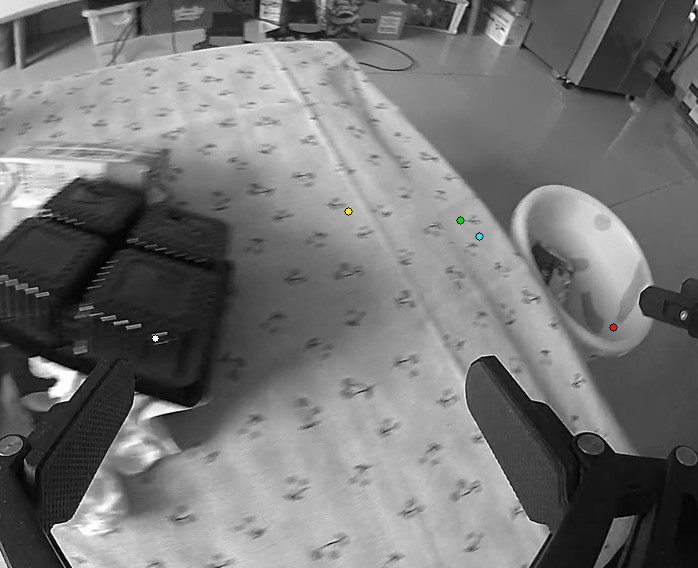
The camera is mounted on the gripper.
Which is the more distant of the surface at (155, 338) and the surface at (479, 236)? surface at (479, 236)
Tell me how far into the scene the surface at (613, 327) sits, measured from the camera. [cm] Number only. 37.5
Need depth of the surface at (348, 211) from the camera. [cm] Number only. 27.1
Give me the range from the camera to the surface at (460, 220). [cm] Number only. 29.9
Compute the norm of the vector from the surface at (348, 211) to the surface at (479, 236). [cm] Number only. 10.6
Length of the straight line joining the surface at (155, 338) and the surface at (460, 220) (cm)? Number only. 24.1
